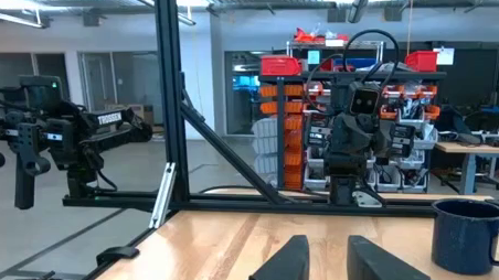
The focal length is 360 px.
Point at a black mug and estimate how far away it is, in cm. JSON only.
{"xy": [469, 218], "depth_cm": 48.5}
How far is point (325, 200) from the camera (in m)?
0.822
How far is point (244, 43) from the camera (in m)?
5.297
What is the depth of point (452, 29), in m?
4.909
